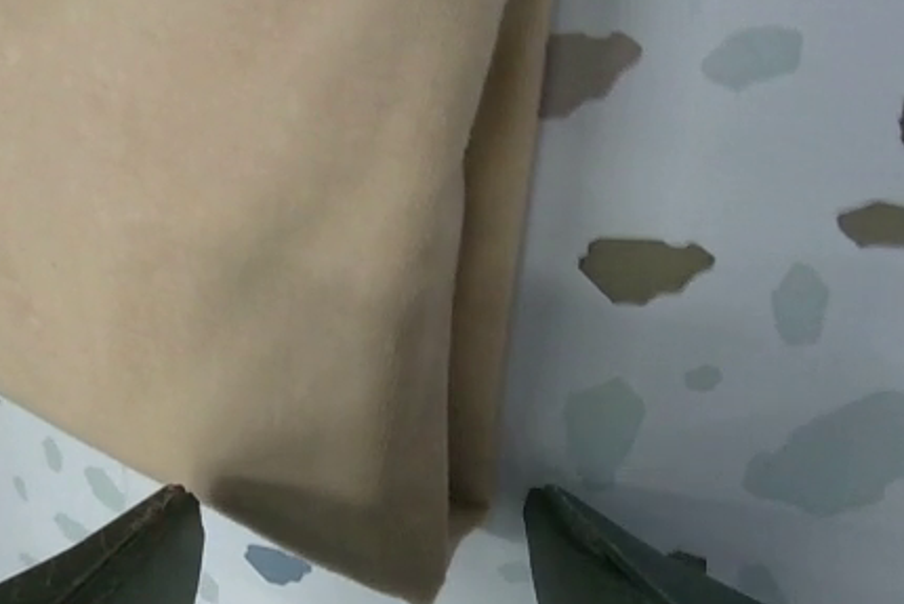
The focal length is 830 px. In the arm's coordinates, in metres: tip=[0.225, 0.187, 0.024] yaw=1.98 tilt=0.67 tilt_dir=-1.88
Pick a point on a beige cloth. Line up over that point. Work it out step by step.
Beige cloth: at (127, 154)
Where the gripper would land: (362, 504)
Gap right in the image: about -0.050 m
Gap up in the image: about 0.056 m
Image right, in the arm's axes = (cos(yaw), sin(yaw)) = (cos(1.98), sin(1.98)) = (-0.398, 0.917)
Image up, in the arm's axes = (-sin(yaw), cos(yaw)) = (-0.917, -0.398)
Move = gap right * image right + gap up * image up = -0.050 * (-0.398, 0.917) + 0.056 * (-0.917, -0.398) = (-0.031, -0.068) m
Goal = tip + move = (0.225, 0.187) + (-0.031, -0.068) = (0.194, 0.119) m
Length of the move = sqrt((-0.031)^2 + (-0.068)^2) = 0.075 m
Lined up already (within 0.02 m)? 0.075 >= 0.02, so no
